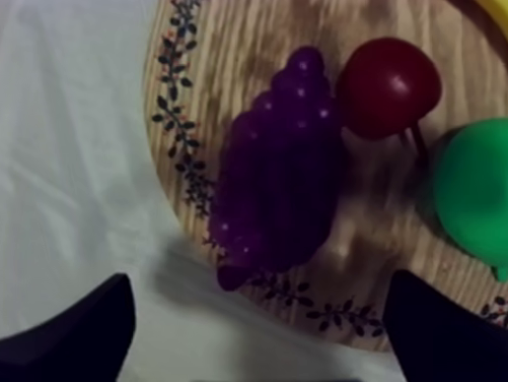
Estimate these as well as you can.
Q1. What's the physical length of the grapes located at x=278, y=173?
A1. Somewhere around 125 mm.

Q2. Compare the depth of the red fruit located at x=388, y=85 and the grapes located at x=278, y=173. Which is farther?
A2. I'd go with the grapes.

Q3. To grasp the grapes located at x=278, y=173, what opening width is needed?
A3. Around 67 mm, I'd say.

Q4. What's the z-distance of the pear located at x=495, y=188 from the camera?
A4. About 153 mm from the camera.

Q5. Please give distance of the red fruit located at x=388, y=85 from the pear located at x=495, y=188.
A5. It comes to 69 mm.

